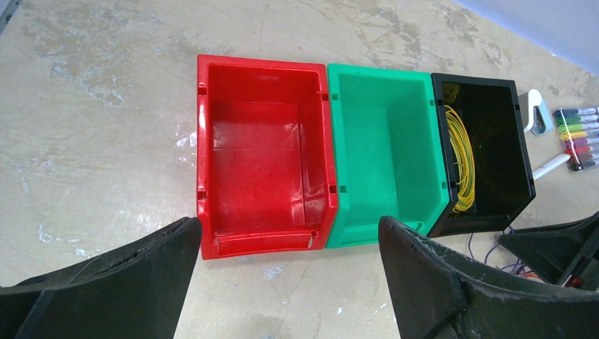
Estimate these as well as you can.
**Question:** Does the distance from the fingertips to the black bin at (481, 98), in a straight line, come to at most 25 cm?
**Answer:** No.

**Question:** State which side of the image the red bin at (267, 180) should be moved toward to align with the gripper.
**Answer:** right

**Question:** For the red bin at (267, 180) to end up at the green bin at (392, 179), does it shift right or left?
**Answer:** right

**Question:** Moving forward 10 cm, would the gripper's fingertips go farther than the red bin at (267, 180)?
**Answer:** No.

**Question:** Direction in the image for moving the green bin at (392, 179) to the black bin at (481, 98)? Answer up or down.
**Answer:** up

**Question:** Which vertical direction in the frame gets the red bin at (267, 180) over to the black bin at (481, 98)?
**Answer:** up

